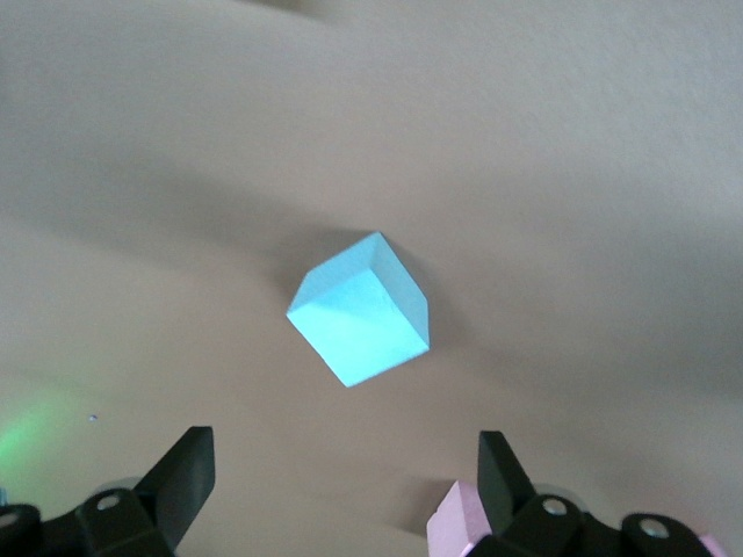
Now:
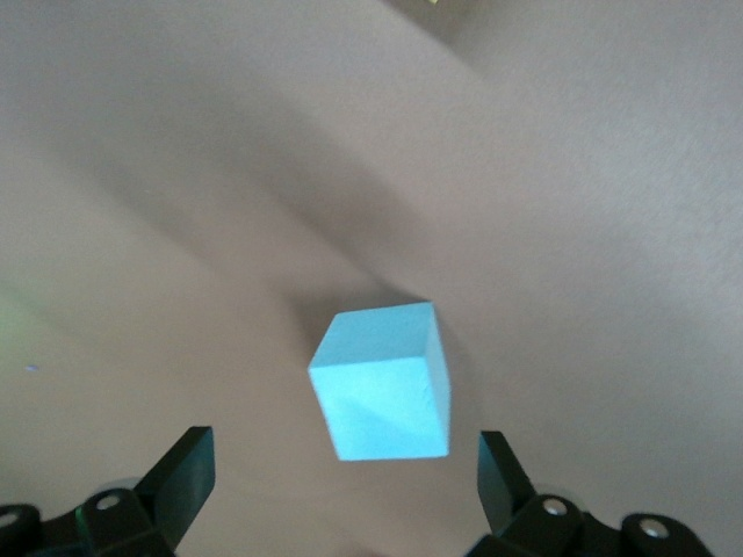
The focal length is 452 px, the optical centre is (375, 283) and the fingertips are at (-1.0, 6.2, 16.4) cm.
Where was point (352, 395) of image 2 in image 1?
[328, 324]
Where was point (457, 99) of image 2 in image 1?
[322, 51]
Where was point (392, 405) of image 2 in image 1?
[364, 320]
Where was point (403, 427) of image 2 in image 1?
[383, 336]
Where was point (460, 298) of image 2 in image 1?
[400, 219]
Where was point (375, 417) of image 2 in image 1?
[356, 336]
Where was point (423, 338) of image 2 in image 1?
[372, 257]
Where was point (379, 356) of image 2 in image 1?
[337, 283]
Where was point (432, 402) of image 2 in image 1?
[395, 305]
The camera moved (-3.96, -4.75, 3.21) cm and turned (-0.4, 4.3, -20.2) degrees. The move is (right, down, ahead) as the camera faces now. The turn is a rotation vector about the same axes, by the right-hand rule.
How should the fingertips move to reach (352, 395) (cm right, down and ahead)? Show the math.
Match in image 1: (328, 324)
Lens distortion: small
Without the rotation = (328, 324) rotated by (0.4, -4.3, 20.2) degrees = (283, 296)
Parallax in y = 296 - 395 = -99 px
Pixels from centre = 296 - 283 = 13 px
Depth = (focal length · move down - pixels from centre · move ahead) / parallax = (452 · (-4.75) - 13 · 3.21) / (-99) = (-2147 - 41.73) / (-99) = -2188.73 / (-99) = 22.1 cm
Right of the camera = (x - centre x) · depth / focal length = (352 - 375) · 22.1 / 452 = -1.1 cm
Down from the camera = (y - centre y) · depth / focal length = (395 - 283) · 22.1 / 452 = 5.5 cm
From the fingertips = (right, down, depth) - fingertips = (-1.1, 5.5, 22.1) - (-1.0, 6.2, 16.4) = (-0.1, -0.7, 5.7) cm
Between the fingers? no
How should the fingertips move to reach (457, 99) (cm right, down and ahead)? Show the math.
Match in image 1: (322, 51)
Lens distortion: small
Without the rotation = (322, 51) rotated by (0.4, -4.3, 20.2) degrees = (373, 36)
Parallax in x = 373 - 457 = -84 px
Pixels from centre = 373 - 375 = -2 px
Depth = (focal length · move right - pixels from centre · move ahead) / parallax = (452 · (-3.96) - (-2) · 3.21) / (-84) = (-1789.92 - (-6.42)) / (-84) = -1783.5 / (-84) = 21.2 cm
Right of the camera = (x - centre x) · depth / focal length = (457 - 375) · 21.2 / 452 = 3.8 cm
Down from the camera = (y - centre y) · depth / focal length = (99 - 283) · 21.2 / 452 = -8.6 cm
From the fingertips = (right, down, depth) - fingertips = (3.8, -8.6, 21.2) - (-1.0, 6.2, 16.4) = (4.8, -14.8, 4.8) cm
Between the fingers? no
